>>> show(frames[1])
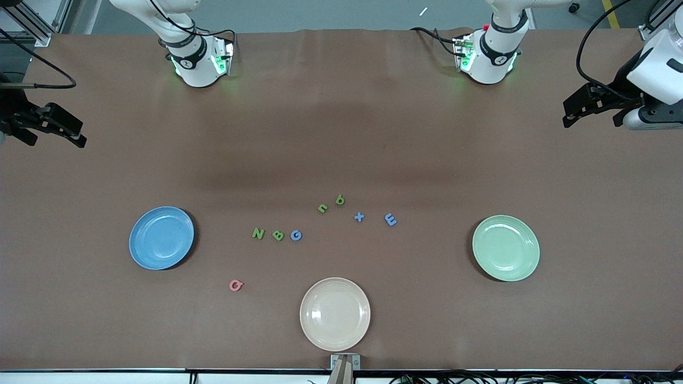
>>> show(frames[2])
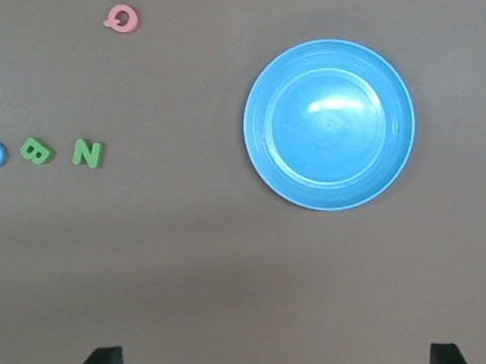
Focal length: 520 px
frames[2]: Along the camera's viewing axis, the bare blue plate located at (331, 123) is 0.620 m out.
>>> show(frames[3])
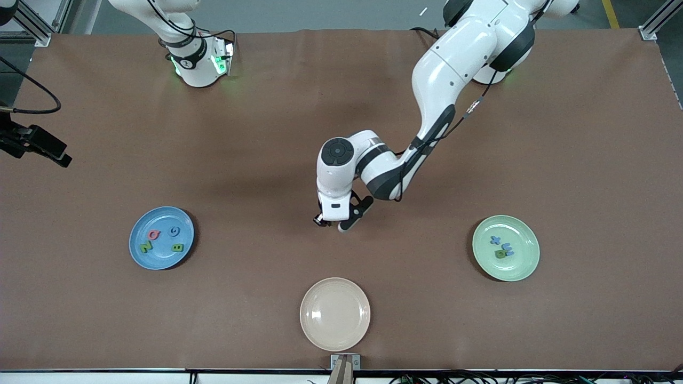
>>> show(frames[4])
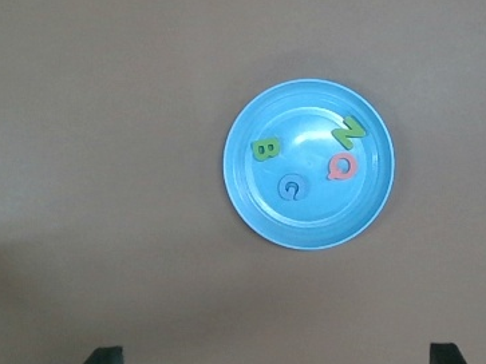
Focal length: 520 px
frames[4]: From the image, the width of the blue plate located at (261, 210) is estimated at 0.200 m.
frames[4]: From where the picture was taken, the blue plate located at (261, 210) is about 0.614 m away.
